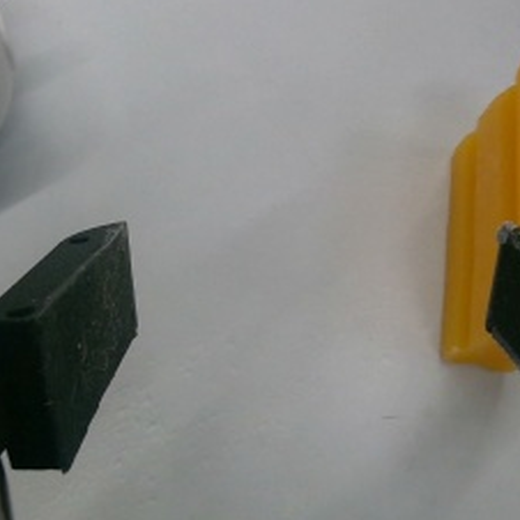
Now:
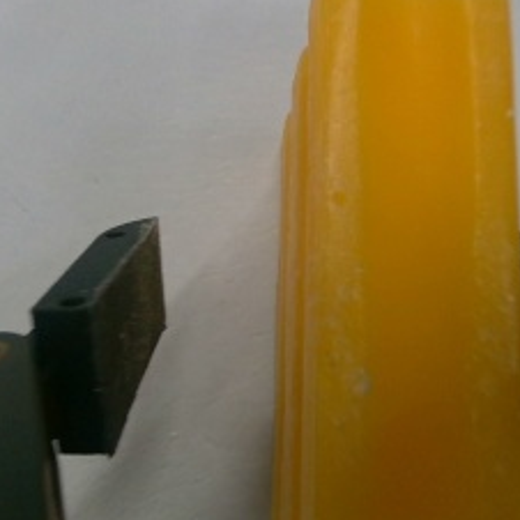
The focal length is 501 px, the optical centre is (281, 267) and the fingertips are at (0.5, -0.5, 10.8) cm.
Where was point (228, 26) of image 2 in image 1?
[426, 91]
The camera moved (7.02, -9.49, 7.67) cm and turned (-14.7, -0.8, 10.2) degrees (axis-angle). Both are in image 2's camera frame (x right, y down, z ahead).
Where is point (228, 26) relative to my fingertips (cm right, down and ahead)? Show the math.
In image 1: (426, 91)
Lens distortion: small
Corrected for the turn = (426, 91) rotated by (14.7, 0.8, -10.2) degrees = (404, -101)
Shift in x = 404 − 228 = 176 px
Pixels from centre = 404 − 281 = 123 px
Depth = (focal length × move right − pixels from centre × move ahead) ÷ shift = (501 × 7.02 − 123 × 7.67) ÷ 176 = (3517.02 − 943.41) ÷ 176 = 2573.61 ÷ 176 = 14.6 cm
Right of the camera = (x − centre x) × depth ÷ focal length = (228 − 281) × 14.6 ÷ 501 = -1.5 cm
Down from the camera = (y − centre y) × depth ÷ focal length = (26 − 267) × 14.6 ÷ 501 = -7.0 cm
From the fingertips = (right, down, depth) − fingertips = (-1.5, -7.0, 14.6) − (0.5, -0.5, 10.8) = (-2.0, -6.5, 3.8) cm
If I closed now, would that point be between the fingertips? no
